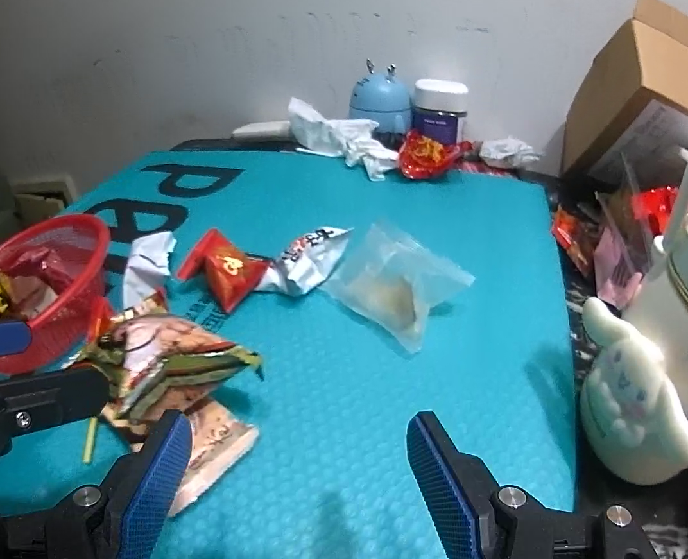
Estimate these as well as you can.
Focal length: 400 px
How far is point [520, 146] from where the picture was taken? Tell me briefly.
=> Depth: 439 mm.
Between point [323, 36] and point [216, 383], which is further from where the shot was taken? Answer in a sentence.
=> I'd go with point [323, 36].
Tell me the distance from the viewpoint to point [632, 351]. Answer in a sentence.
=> I'd say 141 mm.
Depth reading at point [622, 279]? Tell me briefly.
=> About 267 mm.
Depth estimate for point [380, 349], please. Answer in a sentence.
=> The depth is 251 mm.
